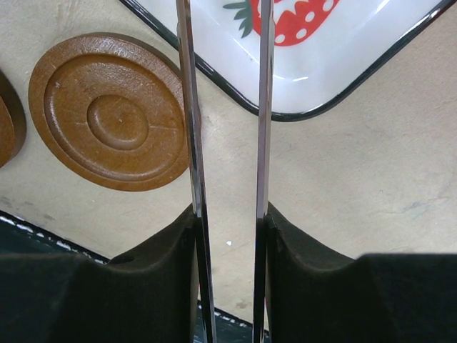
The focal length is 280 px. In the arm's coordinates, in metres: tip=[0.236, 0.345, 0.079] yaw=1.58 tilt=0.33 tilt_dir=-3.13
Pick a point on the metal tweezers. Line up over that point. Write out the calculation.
Metal tweezers: pixel (208, 303)
Going straight down, the gripper lands at: (231, 148)
Gap right in the image: about -0.009 m
Gap up in the image: about -0.020 m
Image right, in the arm's axes = (cos(yaw), sin(yaw)) = (cos(1.58), sin(1.58)) = (-0.009, 1.000)
Image up, in the arm's axes = (-sin(yaw), cos(yaw)) = (-1.000, -0.009)
Move = gap right * image right + gap up * image up = -0.009 * (-0.009, 1.000) + (-0.020) * (-1.000, -0.009) = (0.020, -0.009) m
Goal = tip + move = (0.236, 0.345) + (0.020, -0.009) = (0.256, 0.336) m
Length of the move = sqrt(0.020^2 + (-0.009)^2) = 0.022 m
Lined up before the move (within 0.02 m)? 0.022 >= 0.02, so no
